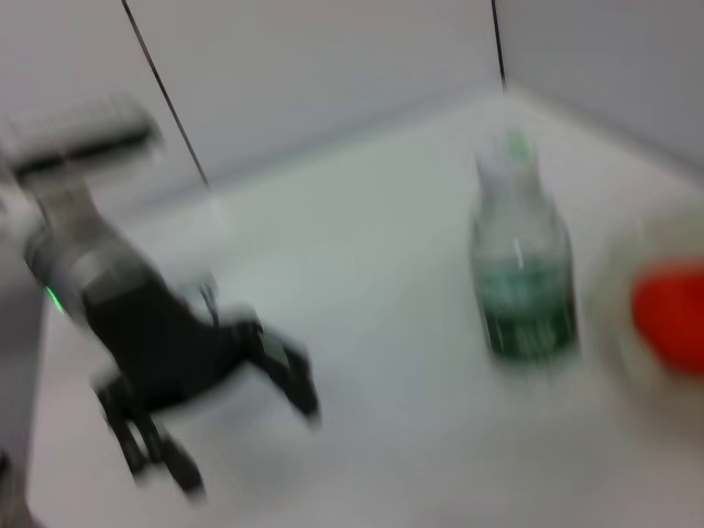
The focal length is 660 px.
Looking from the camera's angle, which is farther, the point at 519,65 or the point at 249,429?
the point at 519,65

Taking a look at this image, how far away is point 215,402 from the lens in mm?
504

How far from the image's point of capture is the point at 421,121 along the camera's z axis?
0.839 meters

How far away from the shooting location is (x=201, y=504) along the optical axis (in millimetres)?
429

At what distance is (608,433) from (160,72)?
58.9cm

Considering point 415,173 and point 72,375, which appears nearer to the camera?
point 72,375

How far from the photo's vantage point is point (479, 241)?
37.9cm

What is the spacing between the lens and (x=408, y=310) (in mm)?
538

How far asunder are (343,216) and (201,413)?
0.883ft

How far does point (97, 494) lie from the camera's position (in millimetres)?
459

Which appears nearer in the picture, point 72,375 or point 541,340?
point 541,340

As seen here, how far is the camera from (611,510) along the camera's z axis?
14.10 inches

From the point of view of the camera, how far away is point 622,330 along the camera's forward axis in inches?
15.90

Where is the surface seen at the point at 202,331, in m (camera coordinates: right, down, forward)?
(-0.079, 0.034, 0.338)

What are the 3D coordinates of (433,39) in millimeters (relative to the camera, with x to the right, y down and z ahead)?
(90, -275, 812)

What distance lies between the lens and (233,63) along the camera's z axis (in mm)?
756

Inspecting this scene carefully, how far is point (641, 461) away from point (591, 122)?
43.5cm

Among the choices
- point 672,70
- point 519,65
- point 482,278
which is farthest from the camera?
point 519,65

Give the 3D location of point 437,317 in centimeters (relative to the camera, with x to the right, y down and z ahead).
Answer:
(6.1, 4.1, 52.1)

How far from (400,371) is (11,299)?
0.553 metres

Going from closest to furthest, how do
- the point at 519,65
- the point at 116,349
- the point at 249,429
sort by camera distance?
the point at 116,349, the point at 249,429, the point at 519,65

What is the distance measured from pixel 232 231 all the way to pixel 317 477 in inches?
14.13

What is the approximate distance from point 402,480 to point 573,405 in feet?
0.386
